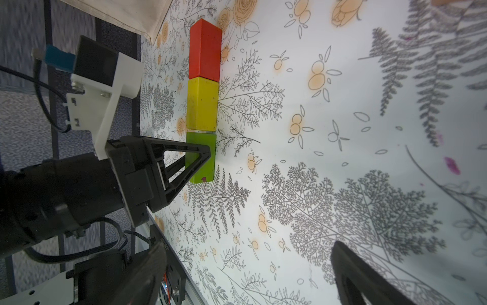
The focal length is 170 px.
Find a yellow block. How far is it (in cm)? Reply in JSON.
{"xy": [202, 87], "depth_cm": 21.0}
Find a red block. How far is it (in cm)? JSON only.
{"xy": [205, 38], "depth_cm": 20.4}
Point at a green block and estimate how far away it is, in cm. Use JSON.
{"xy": [207, 139], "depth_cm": 22.4}
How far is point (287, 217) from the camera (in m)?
0.153
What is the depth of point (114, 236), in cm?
58.0
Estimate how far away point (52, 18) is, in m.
0.427
